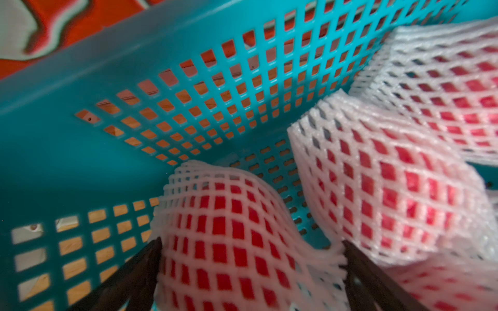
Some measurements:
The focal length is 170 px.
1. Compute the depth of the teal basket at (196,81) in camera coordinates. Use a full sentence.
In this image, the depth of the teal basket is roughly 9.2 cm.
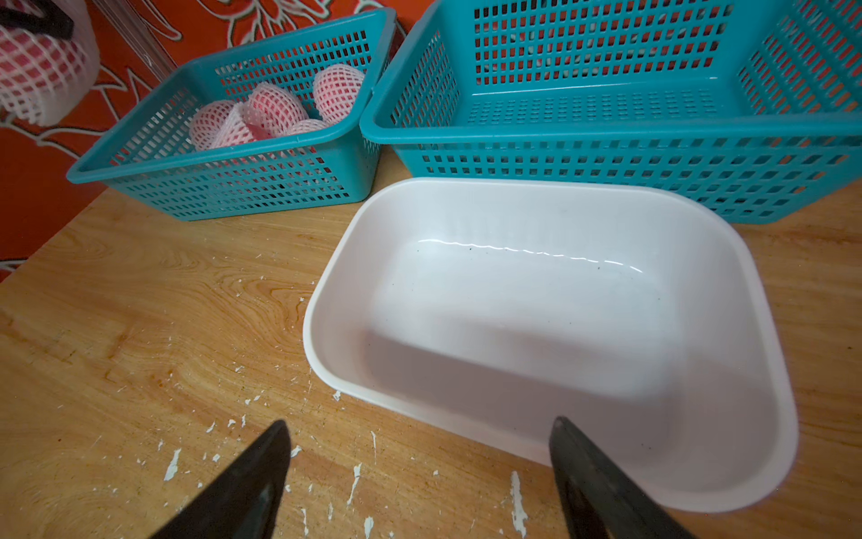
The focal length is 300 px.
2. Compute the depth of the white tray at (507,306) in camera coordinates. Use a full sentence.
In this image, the depth of the white tray is roughly 24.1 cm.
